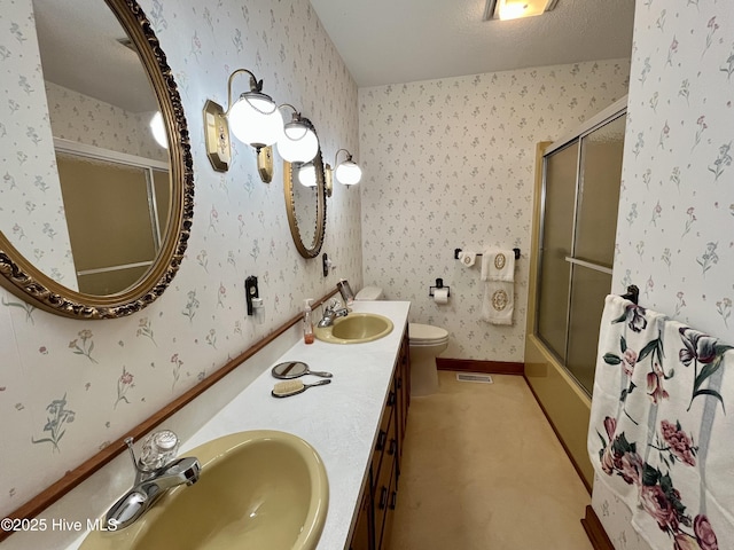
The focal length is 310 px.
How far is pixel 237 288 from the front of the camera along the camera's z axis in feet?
3.54

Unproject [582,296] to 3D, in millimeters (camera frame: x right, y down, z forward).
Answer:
(1276, 126, 1823)

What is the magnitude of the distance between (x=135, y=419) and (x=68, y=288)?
342 mm

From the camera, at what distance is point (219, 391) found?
0.95 metres

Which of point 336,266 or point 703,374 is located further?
point 336,266

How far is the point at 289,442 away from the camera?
77cm

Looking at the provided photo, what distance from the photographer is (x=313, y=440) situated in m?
0.80

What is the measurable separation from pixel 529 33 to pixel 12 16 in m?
2.41

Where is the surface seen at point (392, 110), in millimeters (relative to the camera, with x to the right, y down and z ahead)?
(219, -1396, 2607)

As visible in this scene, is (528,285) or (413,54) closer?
(413,54)

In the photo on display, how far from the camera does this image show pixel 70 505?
56 centimetres

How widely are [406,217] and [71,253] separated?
2375 mm

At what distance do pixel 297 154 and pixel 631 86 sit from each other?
1240mm

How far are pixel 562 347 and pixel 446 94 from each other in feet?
6.92

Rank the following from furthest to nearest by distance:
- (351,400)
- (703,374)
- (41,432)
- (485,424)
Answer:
(485,424) > (351,400) > (703,374) > (41,432)

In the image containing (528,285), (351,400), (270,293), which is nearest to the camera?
(351,400)

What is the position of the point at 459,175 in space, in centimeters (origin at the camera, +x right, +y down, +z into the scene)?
(77, -83, 258)

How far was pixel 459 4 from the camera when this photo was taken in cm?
167

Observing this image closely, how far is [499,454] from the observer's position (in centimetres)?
183

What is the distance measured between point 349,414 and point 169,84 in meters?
1.01

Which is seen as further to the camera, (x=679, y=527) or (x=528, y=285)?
(x=528, y=285)

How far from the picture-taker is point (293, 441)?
0.77m

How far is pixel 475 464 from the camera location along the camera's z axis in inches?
69.1
